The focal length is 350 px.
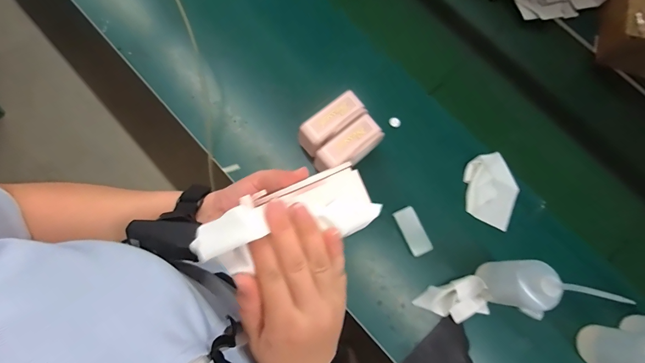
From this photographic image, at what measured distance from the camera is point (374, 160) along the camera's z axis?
2.466 feet

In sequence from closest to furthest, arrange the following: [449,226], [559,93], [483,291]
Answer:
1. [483,291]
2. [449,226]
3. [559,93]

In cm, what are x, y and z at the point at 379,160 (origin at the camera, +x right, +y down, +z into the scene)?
(12.5, -4.6, 75.1)

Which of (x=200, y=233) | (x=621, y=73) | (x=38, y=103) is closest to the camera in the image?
(x=200, y=233)

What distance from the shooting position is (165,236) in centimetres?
31.6

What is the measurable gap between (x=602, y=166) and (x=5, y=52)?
2205 millimetres

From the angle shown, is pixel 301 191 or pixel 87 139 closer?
pixel 301 191

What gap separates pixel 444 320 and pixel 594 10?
0.814 meters

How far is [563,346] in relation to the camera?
676 mm

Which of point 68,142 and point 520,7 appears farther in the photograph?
point 68,142

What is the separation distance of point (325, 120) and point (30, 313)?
500 mm

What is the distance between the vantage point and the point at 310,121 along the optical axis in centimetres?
62.9

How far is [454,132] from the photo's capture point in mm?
731

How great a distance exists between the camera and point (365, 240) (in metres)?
0.705

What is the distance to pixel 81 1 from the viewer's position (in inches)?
32.09

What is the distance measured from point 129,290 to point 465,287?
1.854 ft

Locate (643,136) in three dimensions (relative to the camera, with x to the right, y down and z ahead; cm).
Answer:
(74.9, -10.6, 80.6)

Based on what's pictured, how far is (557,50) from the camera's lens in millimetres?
827

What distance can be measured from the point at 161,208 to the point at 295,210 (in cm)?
16.5

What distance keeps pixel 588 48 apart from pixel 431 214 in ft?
1.842

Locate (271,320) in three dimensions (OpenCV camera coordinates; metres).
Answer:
(-0.037, 0.100, 0.250)

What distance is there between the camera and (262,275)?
0.823 feet

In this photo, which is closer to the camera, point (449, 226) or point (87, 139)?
point (449, 226)
